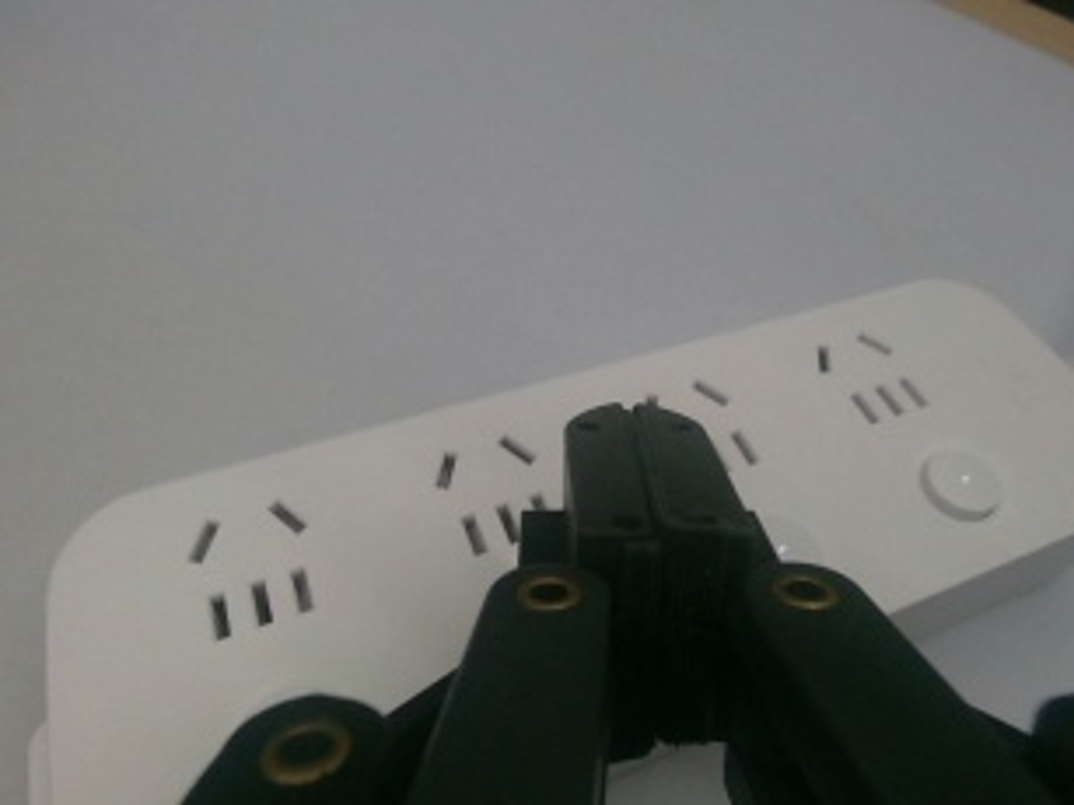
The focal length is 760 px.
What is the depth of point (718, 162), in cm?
26.0
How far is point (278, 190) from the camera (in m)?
0.232
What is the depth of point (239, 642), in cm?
11.7
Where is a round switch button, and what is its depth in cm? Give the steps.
Pixel: (960, 481)
Edges: (921, 486), (998, 486)
Size in the image = 998 - 921 = 77 px
Actual size ≈ 1.5 cm
Depth = focal length · actual size / size in the image = 760 · 1.5 / 77 = 14.8 cm
